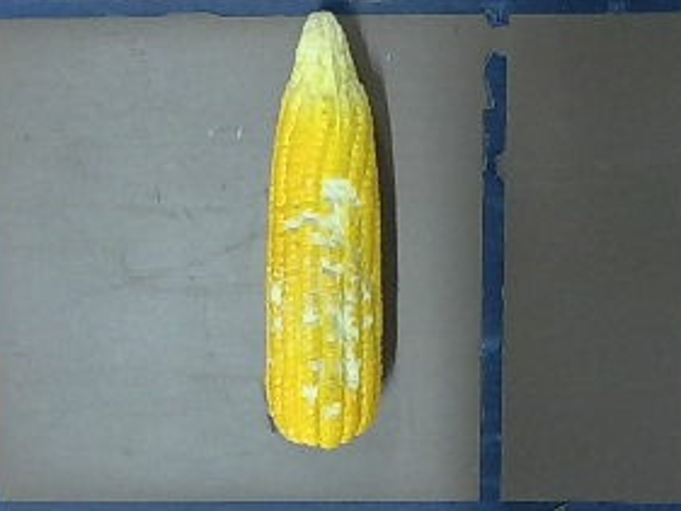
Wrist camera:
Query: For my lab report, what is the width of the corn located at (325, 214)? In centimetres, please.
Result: Approximately 4.6 cm.
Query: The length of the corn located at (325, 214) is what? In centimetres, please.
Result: Approximately 18.6 cm.
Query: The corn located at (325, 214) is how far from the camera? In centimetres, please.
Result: Approximately 46.1 cm.
